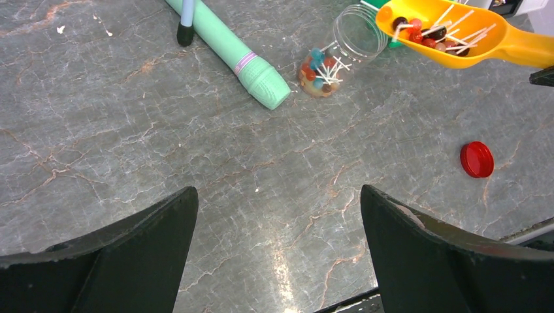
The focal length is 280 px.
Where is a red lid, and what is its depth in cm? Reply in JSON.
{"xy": [475, 156], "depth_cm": 48.3}
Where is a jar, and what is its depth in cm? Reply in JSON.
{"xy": [355, 40], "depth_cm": 31.0}
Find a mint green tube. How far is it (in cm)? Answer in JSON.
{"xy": [260, 78], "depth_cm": 33.9}
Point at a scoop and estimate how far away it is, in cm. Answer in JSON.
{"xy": [512, 45], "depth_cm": 25.7}
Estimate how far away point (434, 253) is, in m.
0.08
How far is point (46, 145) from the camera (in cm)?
28.7
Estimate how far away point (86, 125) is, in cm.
30.3
